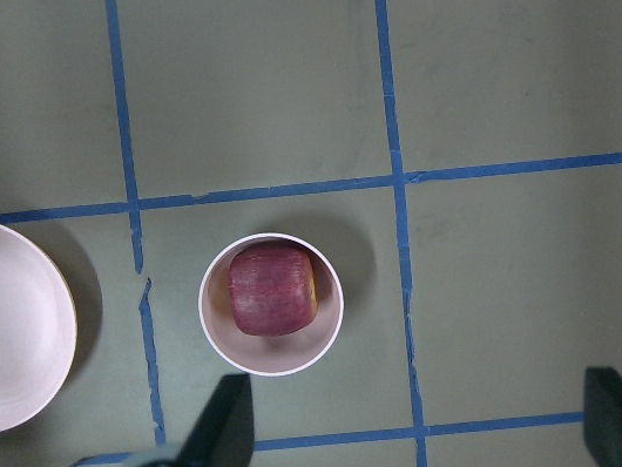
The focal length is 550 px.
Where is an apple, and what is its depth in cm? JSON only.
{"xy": [271, 278], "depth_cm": 44.9}
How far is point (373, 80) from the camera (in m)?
0.49
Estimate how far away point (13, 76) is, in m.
0.49
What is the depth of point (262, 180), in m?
0.50
